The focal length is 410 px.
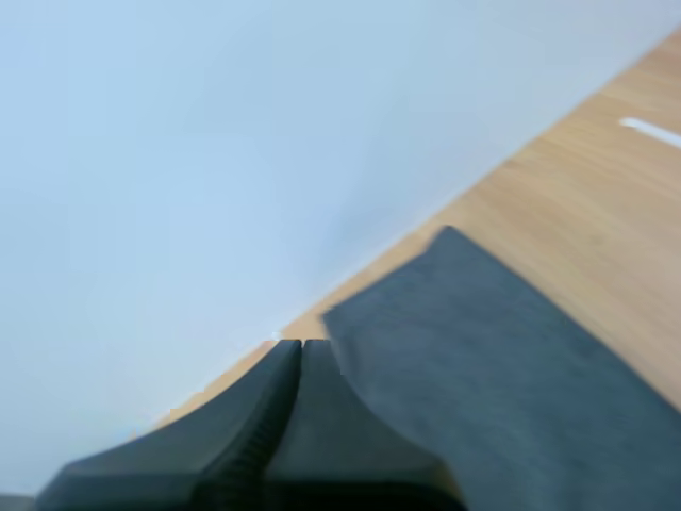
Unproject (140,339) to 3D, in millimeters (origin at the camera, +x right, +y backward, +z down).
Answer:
(-205, -407, 85)

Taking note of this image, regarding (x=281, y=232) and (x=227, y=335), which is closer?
(x=281, y=232)

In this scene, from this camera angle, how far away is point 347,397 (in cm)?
8.8

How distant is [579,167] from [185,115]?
1.239 ft

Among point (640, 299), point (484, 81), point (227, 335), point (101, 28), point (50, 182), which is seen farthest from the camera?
point (227, 335)

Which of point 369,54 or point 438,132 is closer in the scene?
point 369,54

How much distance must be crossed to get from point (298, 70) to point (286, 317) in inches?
10.85

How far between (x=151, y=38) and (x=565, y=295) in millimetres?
373

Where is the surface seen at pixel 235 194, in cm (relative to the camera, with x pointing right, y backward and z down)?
(-9.7, -35.9, -5.1)

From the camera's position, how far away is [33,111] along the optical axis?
0.26 metres

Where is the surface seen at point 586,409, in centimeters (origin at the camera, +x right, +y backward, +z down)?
(17.5, -30.1, 11.4)

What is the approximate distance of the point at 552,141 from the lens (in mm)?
457

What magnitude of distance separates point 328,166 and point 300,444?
34.0 cm

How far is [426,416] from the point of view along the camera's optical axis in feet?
1.16

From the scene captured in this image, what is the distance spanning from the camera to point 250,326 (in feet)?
1.53

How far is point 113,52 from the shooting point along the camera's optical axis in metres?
0.26

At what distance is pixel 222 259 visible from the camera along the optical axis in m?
0.40

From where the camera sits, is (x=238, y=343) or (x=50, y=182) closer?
(x=50, y=182)

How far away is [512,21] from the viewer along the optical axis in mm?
381

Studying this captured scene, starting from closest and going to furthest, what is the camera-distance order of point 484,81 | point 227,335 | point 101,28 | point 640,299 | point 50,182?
point 101,28 → point 50,182 → point 640,299 → point 484,81 → point 227,335

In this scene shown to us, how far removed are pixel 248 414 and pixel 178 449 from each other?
0.02 m

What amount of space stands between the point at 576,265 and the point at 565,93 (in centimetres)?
22.4

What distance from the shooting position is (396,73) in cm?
35.9
